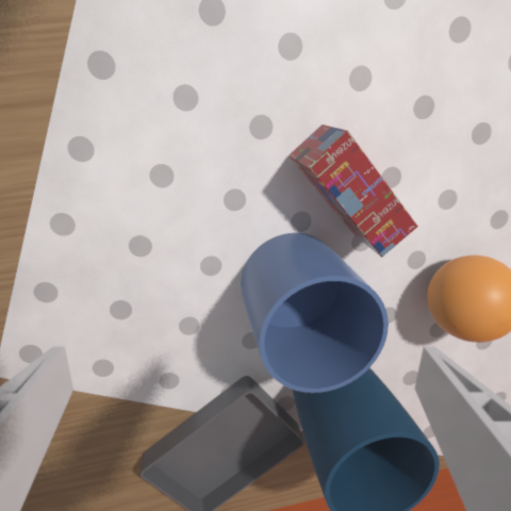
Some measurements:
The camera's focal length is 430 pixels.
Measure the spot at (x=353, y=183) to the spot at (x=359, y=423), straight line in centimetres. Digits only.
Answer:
15.4
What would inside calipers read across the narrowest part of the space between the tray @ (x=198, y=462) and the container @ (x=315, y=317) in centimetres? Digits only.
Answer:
5.1
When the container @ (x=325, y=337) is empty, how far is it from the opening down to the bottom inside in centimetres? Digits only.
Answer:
7.4
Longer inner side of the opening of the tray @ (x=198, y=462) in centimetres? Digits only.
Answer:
11.5
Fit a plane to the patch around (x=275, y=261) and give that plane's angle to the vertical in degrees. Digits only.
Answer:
1
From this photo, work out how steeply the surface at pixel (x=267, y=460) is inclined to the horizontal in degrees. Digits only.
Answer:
89
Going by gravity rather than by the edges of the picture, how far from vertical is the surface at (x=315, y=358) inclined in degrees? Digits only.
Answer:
0
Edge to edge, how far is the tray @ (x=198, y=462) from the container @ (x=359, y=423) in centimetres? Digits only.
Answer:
1.1
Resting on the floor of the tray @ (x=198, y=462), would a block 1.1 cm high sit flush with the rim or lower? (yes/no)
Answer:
yes
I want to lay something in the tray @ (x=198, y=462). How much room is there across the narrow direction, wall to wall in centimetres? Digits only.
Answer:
7.7
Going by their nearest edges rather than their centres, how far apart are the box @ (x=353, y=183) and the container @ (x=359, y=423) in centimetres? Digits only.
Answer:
9.6
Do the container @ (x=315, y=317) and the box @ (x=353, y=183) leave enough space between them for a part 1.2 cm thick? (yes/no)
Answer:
yes
